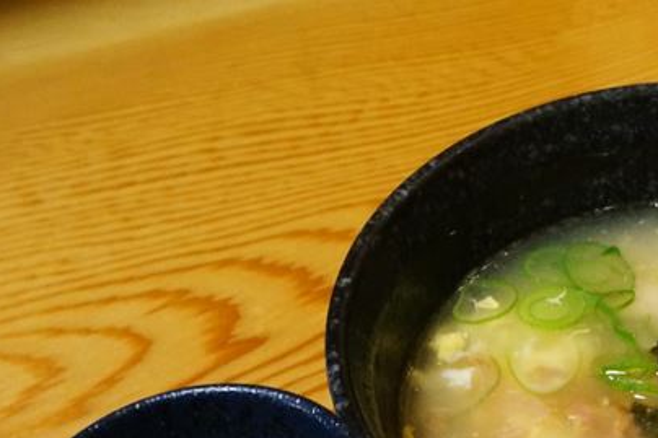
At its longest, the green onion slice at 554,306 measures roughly 0.02 m.
